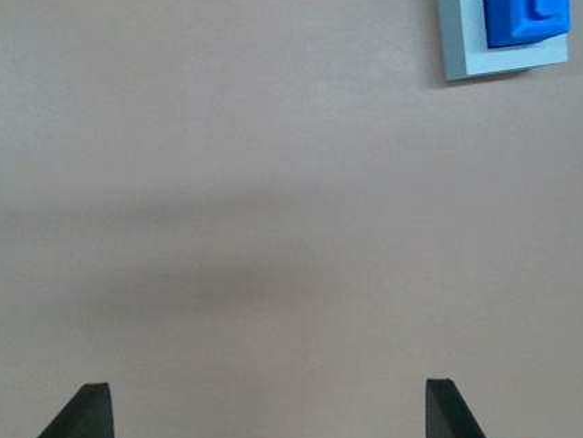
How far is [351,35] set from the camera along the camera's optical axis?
0.535 m

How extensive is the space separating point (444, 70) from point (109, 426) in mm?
493

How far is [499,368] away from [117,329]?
1.401 ft

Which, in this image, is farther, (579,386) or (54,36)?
(579,386)

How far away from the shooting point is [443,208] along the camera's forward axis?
1.850ft

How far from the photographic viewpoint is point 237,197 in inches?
22.50

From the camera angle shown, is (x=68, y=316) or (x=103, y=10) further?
(x=68, y=316)

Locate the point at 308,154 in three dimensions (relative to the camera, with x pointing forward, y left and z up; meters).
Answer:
(0.560, -0.019, 0.068)

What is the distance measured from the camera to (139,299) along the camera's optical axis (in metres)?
0.594

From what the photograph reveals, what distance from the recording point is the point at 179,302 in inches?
23.28

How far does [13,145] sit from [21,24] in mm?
127

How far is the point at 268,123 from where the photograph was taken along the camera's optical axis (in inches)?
21.88

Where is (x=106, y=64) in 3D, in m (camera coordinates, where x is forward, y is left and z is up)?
(0.550, 0.193, 0.162)

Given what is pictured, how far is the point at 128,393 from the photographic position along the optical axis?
1.995 ft

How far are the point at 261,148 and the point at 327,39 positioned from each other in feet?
0.432

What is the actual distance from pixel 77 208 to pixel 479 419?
0.502 m

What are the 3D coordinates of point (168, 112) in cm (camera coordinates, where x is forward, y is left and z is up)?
(55.8, 12.9, 11.3)

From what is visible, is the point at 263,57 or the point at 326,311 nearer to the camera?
the point at 263,57

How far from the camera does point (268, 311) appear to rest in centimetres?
59.0

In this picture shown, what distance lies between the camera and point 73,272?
1.938 feet

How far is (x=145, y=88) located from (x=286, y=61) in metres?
0.151
